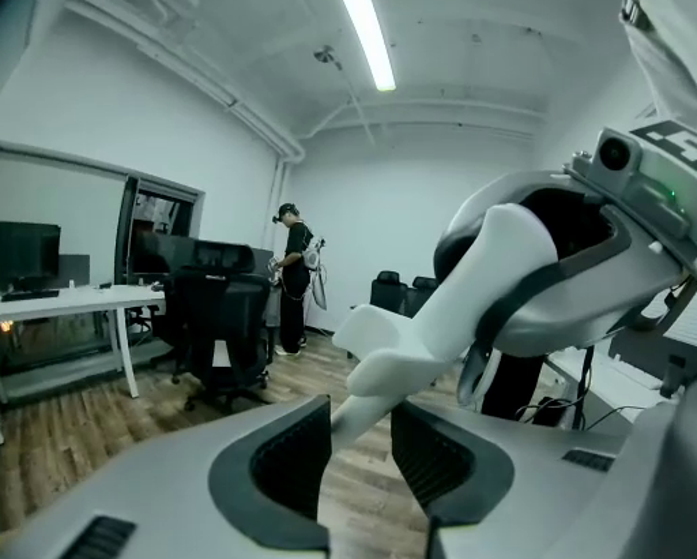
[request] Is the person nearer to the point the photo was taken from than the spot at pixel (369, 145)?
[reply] Yes
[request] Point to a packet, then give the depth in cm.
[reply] I can't see the packet here.
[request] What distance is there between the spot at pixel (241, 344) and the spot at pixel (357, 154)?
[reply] Approximately 315 cm
